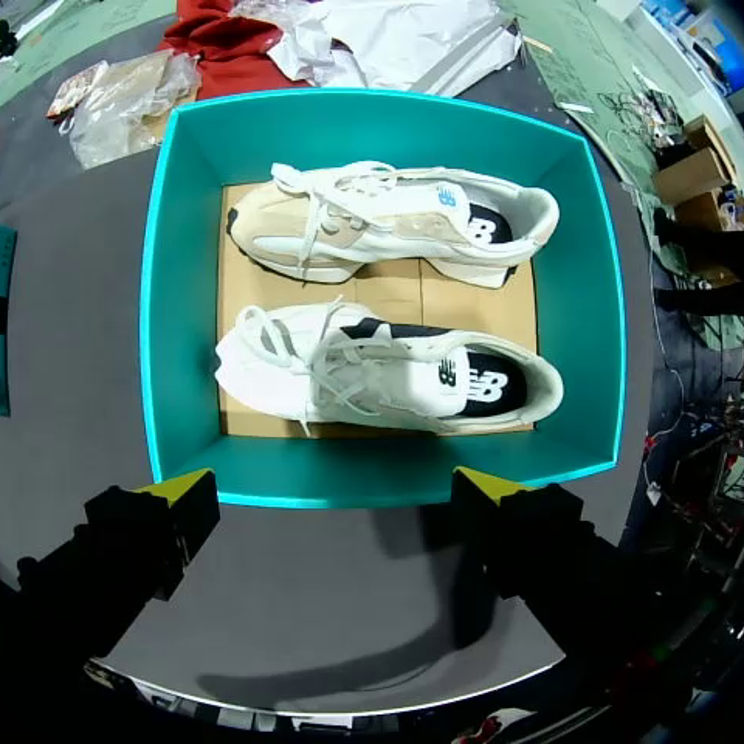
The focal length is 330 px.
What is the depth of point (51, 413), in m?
0.333
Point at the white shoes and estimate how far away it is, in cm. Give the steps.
Pixel: (389, 371)
Edge pixels: (387, 429), (392, 322)
Apparent size = sqrt((392 - 387)**2 + (429 - 322)**2) = 107 px
Real size ~ 8.2 cm
Distance from the camera = focal length * real size / apparent size = 330 * 8.2 / 107 = 25.3 cm
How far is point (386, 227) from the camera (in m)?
0.222
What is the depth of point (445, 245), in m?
0.228
